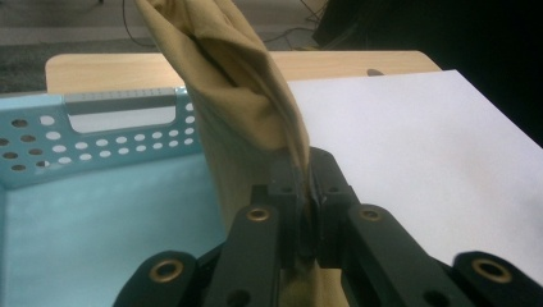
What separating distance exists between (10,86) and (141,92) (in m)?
1.159

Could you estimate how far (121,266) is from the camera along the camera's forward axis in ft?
0.723

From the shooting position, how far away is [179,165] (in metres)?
0.287

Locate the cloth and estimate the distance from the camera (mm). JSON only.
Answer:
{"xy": [237, 96], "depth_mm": 106}

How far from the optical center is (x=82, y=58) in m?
0.362

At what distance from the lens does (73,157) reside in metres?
0.236

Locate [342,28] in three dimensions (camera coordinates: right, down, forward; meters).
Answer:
(0.406, -0.717, 1.588)

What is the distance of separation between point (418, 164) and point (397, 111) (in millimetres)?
109

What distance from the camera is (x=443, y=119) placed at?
0.511 meters

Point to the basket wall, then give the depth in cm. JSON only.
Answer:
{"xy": [96, 140], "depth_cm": 23.2}

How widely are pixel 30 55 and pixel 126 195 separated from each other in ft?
4.117

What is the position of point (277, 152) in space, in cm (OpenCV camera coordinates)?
(0.2, 0.0, 10.8)

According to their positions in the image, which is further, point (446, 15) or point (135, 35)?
point (135, 35)

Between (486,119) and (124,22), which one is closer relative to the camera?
(486,119)

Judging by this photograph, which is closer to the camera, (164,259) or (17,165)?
(164,259)

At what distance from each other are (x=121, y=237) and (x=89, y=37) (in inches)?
53.64

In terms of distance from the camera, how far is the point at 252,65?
10.2 centimetres

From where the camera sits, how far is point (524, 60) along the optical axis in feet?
2.977

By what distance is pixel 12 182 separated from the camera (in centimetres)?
22.5
